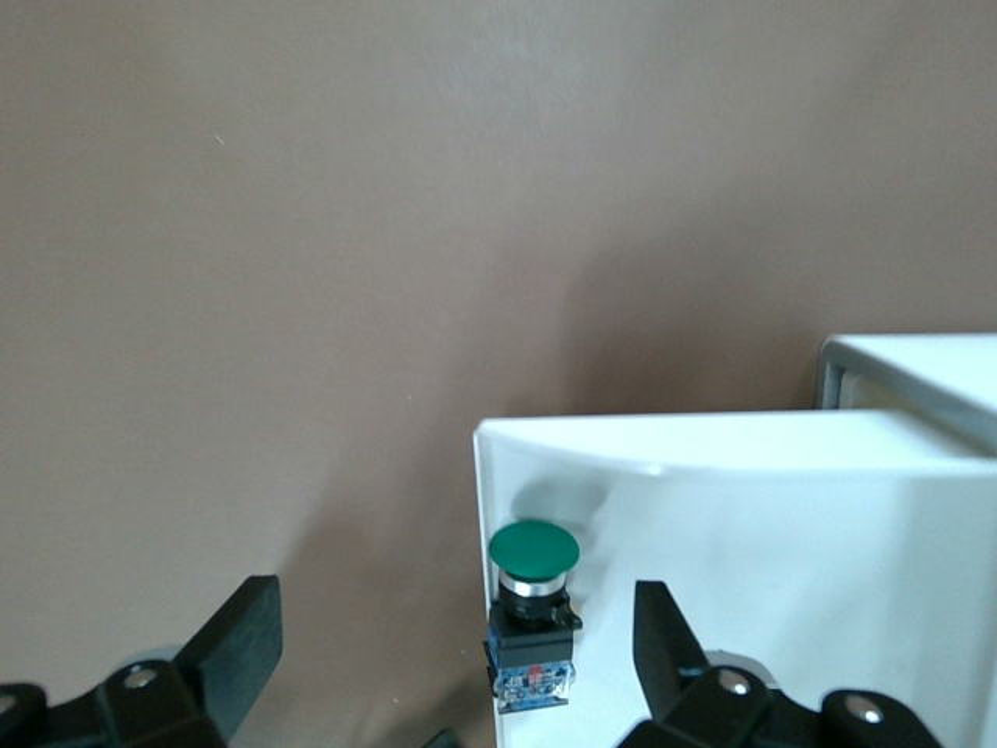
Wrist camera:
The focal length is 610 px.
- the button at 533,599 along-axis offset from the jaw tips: 8.5cm.
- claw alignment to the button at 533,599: 2.5cm right; 4.4cm down.
